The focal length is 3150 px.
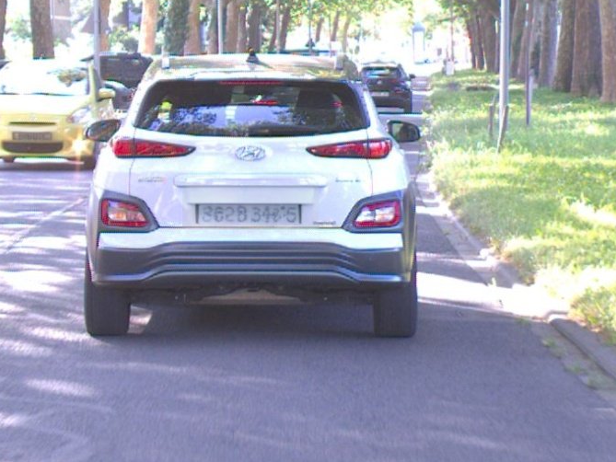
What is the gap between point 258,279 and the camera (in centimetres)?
1613

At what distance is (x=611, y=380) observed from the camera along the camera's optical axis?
15.0 metres

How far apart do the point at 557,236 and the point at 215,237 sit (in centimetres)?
796

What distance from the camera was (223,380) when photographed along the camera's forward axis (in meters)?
15.1

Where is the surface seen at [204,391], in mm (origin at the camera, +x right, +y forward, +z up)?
(-473, 14518, -730)

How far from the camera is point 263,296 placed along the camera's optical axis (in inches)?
653

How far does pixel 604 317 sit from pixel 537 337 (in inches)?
19.8

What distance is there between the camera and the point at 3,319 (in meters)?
18.4

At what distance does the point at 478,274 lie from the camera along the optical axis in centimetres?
2221

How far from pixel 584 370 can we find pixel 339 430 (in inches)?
113

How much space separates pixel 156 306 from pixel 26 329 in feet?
4.55

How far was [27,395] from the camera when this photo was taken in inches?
562

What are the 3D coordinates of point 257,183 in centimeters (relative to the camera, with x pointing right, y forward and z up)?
(-26, 1613, 24)

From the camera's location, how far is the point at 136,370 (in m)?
15.5

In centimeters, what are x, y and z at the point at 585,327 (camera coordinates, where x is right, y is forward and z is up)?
(157, 1792, -54)

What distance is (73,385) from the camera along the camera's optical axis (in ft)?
48.6
